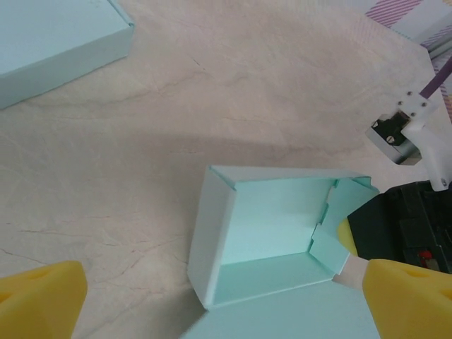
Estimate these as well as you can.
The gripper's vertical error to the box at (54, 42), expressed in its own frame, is 6.9 centimeters up.
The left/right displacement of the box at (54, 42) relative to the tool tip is 13.1 centimeters to the left.
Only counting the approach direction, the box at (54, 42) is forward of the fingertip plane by 16.8 centimeters.
